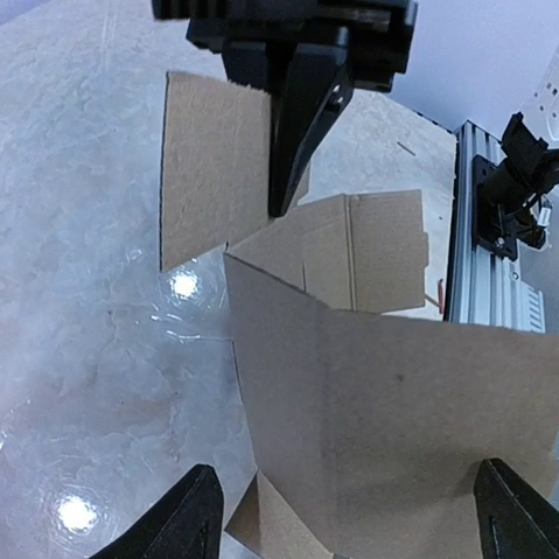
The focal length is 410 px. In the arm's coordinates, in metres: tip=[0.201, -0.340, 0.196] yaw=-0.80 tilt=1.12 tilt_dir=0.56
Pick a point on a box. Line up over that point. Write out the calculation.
Box: at (376, 412)
Going straight down, the gripper lands at: (236, 513)
Gap right in the image ~ 0.006 m
Gap up in the image ~ 0.018 m
Image right, in the arm's axes = (cos(yaw), sin(yaw)) = (cos(-0.80), sin(-0.80)) = (0.697, -0.717)
Image up, in the arm's axes = (-sin(yaw), cos(yaw)) = (0.717, 0.697)
Move = gap right * image right + gap up * image up = 0.006 * (0.697, -0.717) + 0.018 * (0.717, 0.697) = (0.017, 0.008) m
New position = tip + move = (0.201, -0.340) + (0.017, 0.008) = (0.218, -0.332) m
Length of the move = sqrt(0.017**2 + 0.008**2) = 0.019 m
Already lined up (within 0.02 m)? 0.019 < 0.02, so yes
